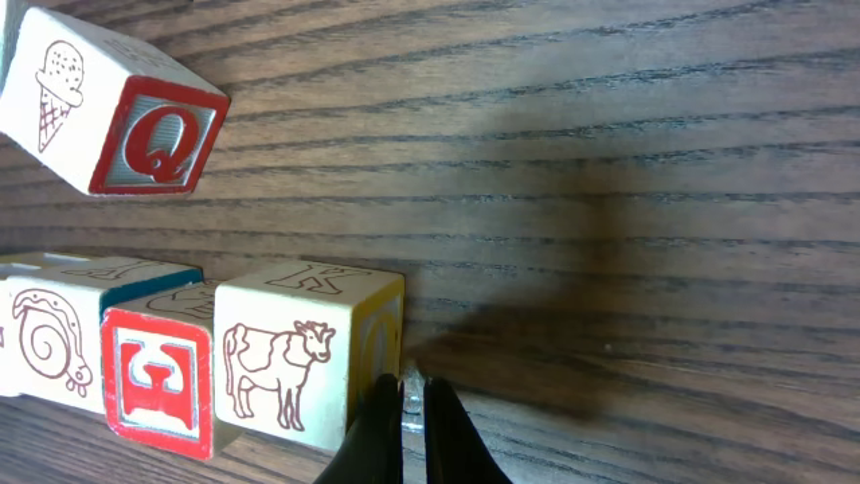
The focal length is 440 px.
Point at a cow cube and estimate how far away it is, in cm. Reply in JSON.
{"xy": [309, 316], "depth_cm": 8.0}
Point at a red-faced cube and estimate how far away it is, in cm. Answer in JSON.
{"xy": [112, 113], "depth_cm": 8.8}
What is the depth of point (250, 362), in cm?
8.5
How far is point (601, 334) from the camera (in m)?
0.094
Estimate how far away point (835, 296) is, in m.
0.081
